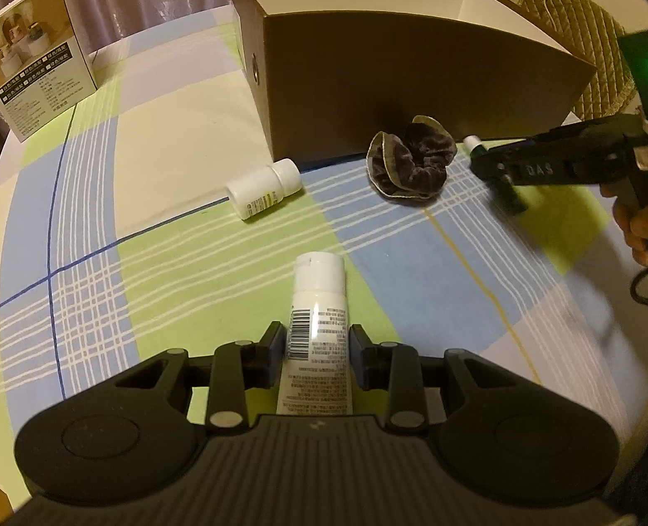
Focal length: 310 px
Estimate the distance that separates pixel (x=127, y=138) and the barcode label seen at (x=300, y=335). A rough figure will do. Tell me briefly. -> ~249 mm
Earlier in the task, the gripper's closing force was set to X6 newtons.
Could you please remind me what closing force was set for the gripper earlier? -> X6 newtons
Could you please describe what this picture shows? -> A black gripper is closing around a white tube on a colourful checked tablecloth, with a small white bottle, a dark scrunchie, a brown box and another hand-held gripper nearby.
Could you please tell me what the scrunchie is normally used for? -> Tying back hair
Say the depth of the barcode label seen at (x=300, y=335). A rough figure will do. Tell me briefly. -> Around 140 mm.
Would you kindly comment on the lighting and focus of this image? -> The scene is fairly well lit with soft shadows, though the image is slightly soft and fine print is hard to read.
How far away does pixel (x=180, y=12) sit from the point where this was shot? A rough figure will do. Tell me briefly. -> Pixel (x=180, y=12) sits about 884 mm away.
